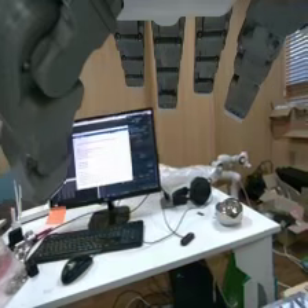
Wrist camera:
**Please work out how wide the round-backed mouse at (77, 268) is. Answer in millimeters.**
Around 60 mm across.

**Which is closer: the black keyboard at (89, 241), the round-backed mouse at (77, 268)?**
The round-backed mouse is in front.

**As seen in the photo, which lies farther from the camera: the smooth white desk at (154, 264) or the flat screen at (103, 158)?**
The flat screen lies farther out.

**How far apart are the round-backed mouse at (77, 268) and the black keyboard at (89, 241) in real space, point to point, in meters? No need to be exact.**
The distance is about 0.15 m.

